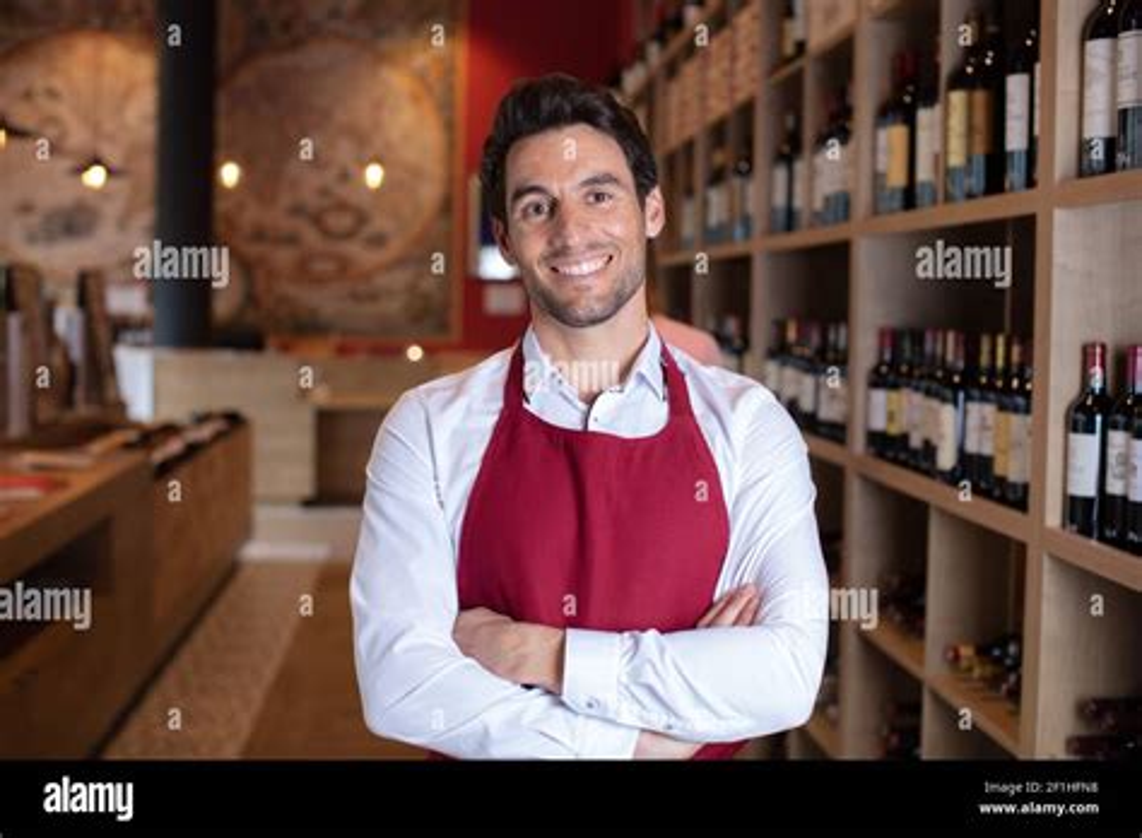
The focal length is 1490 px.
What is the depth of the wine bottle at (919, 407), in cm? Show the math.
Edges: (925, 328), (909, 466)
True span ~ 18.8 cm
Span in pixels = sqrt((925 - 909)**2 + (466 - 328)**2) = 139 px
Depth = focal length * true span / span in pixels = 1490 * 18.8 / 139 = 201.5 cm
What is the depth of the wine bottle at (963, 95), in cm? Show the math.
Edges: (970, 12), (954, 201)
True span ~ 23.3 cm
Span in pixels = sqrt((970 - 954)**2 + (201 - 12)**2) = 190 px
Depth = focal length * true span / span in pixels = 1490 * 23.3 / 190 = 182.7 cm
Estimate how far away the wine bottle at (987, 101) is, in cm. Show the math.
Edges: (992, 5), (985, 196)
True span ~ 23.0 cm
Span in pixels = sqrt((992 - 985)**2 + (196 - 5)**2) = 191 px
Depth = focal length * true span / span in pixels = 1490 * 23.0 / 191 = 179.4 cm
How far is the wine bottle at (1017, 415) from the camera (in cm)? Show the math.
Edges: (1018, 340), (1015, 506)
True span ~ 18.7 cm
Span in pixels = sqrt((1018 - 1015)**2 + (506 - 340)**2) = 166 px
Depth = focal length * true span / span in pixels = 1490 * 18.7 / 166 = 167.8 cm
